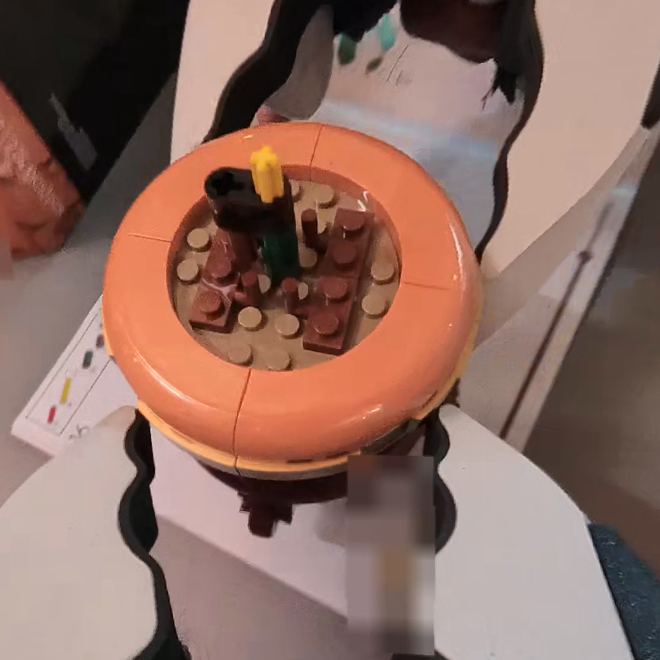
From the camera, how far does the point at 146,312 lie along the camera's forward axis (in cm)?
11.7

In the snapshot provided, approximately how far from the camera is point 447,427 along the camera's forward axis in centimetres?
11.4

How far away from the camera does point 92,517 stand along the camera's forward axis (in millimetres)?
85

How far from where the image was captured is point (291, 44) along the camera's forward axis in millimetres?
153

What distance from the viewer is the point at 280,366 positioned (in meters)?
0.113

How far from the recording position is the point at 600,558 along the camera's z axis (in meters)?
0.081

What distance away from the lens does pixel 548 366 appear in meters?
0.209

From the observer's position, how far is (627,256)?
0.230m
